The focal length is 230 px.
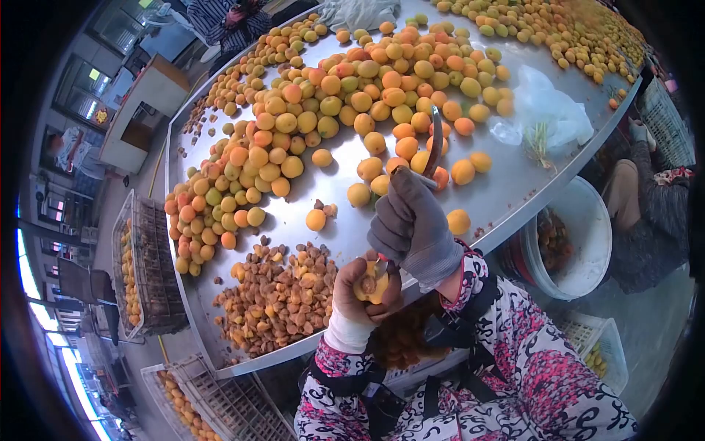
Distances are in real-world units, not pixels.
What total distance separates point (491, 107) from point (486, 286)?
420 mm

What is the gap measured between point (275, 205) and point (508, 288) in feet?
1.547

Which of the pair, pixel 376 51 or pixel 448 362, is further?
pixel 448 362

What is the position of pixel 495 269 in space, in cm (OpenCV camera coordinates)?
(47.4, 15.4, 69.2)

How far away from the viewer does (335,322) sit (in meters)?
0.275

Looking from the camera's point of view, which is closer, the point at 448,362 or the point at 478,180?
the point at 478,180

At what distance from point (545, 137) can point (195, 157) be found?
1.033 metres

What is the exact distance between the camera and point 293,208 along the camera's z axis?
0.471 m

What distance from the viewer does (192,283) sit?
1.630 ft

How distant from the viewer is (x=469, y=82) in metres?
0.384

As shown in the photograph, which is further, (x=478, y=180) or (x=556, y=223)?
(x=556, y=223)

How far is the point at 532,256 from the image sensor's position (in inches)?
15.40

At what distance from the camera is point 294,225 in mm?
461

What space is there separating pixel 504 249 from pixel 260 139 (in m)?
0.707

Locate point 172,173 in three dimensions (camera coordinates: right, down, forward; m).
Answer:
(-0.720, -0.200, 0.610)

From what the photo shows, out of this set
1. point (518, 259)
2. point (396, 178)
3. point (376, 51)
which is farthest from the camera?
point (518, 259)

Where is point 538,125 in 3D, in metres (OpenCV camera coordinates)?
(0.401, -0.228, 0.354)

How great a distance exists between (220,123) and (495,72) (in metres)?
0.857

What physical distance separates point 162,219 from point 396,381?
1002mm

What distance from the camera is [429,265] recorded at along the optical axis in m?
0.226

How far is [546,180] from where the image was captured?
1.131ft

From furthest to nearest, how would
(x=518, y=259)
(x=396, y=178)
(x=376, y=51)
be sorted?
(x=518, y=259) > (x=376, y=51) > (x=396, y=178)

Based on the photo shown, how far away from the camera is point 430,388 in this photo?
0.371m
